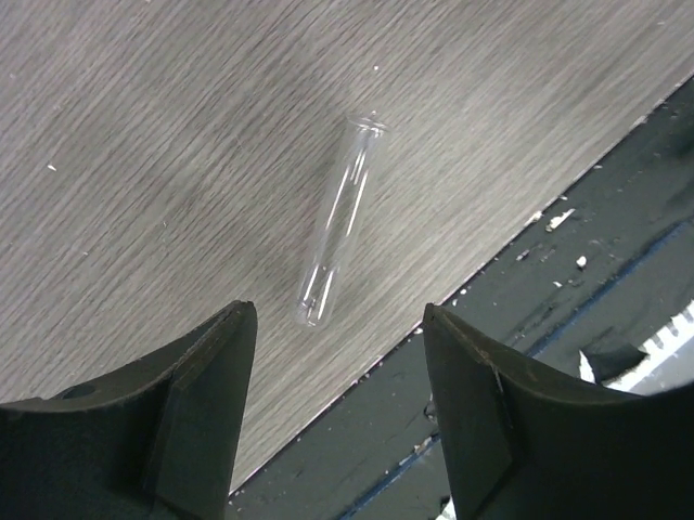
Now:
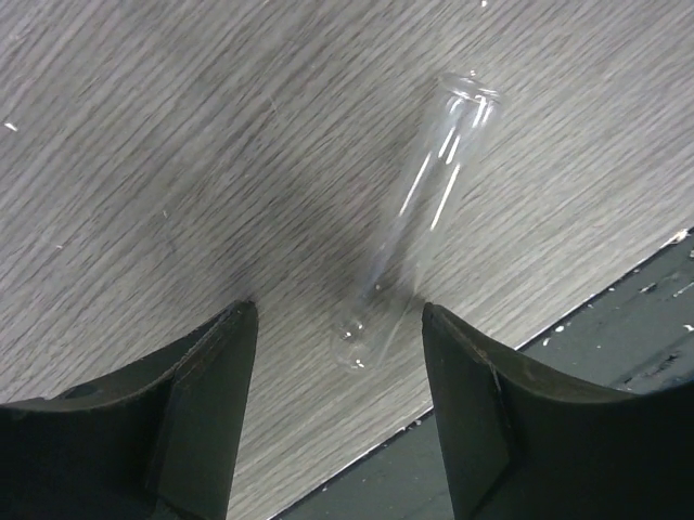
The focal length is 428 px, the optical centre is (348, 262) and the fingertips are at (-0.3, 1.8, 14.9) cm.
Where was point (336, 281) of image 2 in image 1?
[293, 265]
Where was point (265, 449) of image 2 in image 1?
[248, 407]
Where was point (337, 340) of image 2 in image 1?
[297, 312]
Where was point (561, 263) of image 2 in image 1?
[456, 242]
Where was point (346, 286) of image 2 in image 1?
[301, 269]
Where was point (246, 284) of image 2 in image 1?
[227, 272]
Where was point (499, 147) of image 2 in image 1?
[399, 162]
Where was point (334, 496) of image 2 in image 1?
[307, 445]
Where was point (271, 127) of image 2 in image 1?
[238, 157]
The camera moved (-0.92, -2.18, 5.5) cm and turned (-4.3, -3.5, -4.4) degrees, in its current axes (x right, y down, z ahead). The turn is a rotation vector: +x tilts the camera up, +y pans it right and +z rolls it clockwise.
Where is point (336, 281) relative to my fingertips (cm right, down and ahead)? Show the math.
In image 1: (293, 265)
Lens distortion: small
Without the rotation = (293, 265) rotated by (4.3, 3.5, 4.4) degrees = (320, 230)
Parallax in y = 230 − 281 = -51 px
Pixels from centre = 230 − 262 = -32 px
Depth = (focal length × move down − pixels from centre × move ahead) / parallax = (428 × (-2.18) − (-32) × 5.5) / (-51) = (-933.04 − (-176)) / (-51) = -757.04 / (-51) = 14.8 cm
Right of the camera = (x − centre x) × depth / focal length = (336 − 348) × 14.8 / 428 = -0.4 cm
Down from the camera = (y − centre y) × depth / focal length = (281 − 262) × 14.8 / 428 = 0.7 cm
From the fingertips = (right, down, depth) − fingertips = (-0.4, 0.7, 14.8) − (-0.3, 1.8, 14.9) = (-0.1, -1.1, -0.1) cm
Would the fingertips close on that exact spot? maybe
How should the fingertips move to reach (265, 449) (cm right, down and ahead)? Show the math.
In image 1: (248, 407)
Lens distortion: small
Without the rotation = (248, 407) rotated by (4.3, 3.5, 4.4) degrees = (268, 364)
Parallax in y = 364 − 449 = -85 px
Pixels from centre = 364 − 262 = 102 px
Depth = (focal length × move down − pixels from centre × move ahead) / parallax = (428 × (-2.18) − 102 × 5.5) / (-85) = (-933.04 − 561) / (-85) = -1494.04 / (-85) = 17.6 cm
Right of the camera = (x − centre x) × depth / focal length = (265 − 348) × 17.6 / 428 = -3.4 cm
Down from the camera = (y − centre y) × depth / focal length = (449 − 262) × 17.6 / 428 = 7.7 cm
From the fingertips = (right, down, depth) − fingertips = (-3.4, 7.7, 17.6) − (-0.3, 1.8, 14.9) = (-3.1, 5.9, 2.7) cm
Would the fingertips close on that exact spot? no
